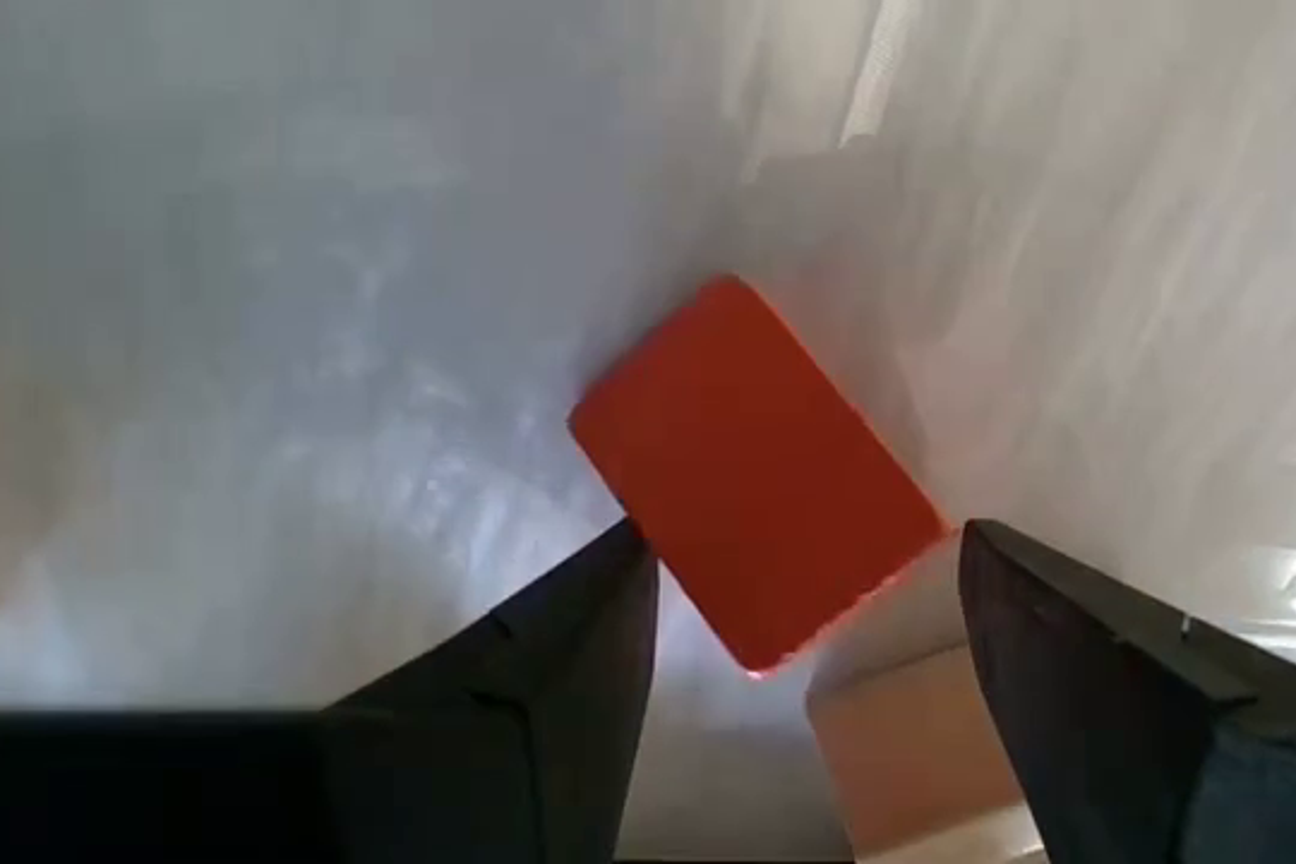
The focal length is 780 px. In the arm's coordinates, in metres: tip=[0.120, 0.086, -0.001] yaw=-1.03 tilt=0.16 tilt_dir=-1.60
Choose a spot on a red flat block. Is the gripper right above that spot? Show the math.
Red flat block: pixel (757, 471)
Going straight down, the gripper lands at: (809, 562)
Offset right in the image ≈ -0.009 m
Offset up in the image ≈ 0.020 m
Image right, in the arm's axes = (cos(yaw), sin(yaw)) = (cos(-1.03), sin(-1.03)) = (0.515, -0.857)
Image up, in the arm's axes = (-sin(yaw), cos(yaw)) = (0.857, 0.515)
Move = offset right × image right + offset up × image up = -0.009 × (0.515, -0.857) + 0.020 × (0.857, 0.515) = (0.013, 0.018) m
New position = tip + move = (0.120, 0.086) + (0.013, 0.018) = (0.133, 0.104) m
Length of the move = √(0.013² + 0.018²) = 0.022 m
Lined up (within 0.02 m)? 0.022 ≥ 0.02, so no
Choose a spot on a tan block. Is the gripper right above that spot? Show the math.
Tan block: pixel (918, 757)
Going straight down, the gripper lands at: (809, 562)
Offset right in the image ≈ 0.018 m
Offset up in the image ≈ -0.038 m
Image right, in the arm's axes = (cos(yaw), sin(yaw)) = (cos(-1.03), sin(-1.03)) = (0.515, -0.857)
Image up, in the arm's axes = (-sin(yaw), cos(yaw)) = (0.857, 0.515)
Move = offset right × image right + offset up × image up = 0.018 × (0.515, -0.857) + (-0.038) × (0.857, 0.515) = (-0.023, -0.035) m
New position = tip + move = (0.120, 0.086) + (-0.023, -0.035) = (0.097, 0.051) m
Length of the move = √((-0.023)² + (-0.035)²) = 0.042 m
Lined up (within 0.02 m)? 0.042 ≥ 0.02, so no
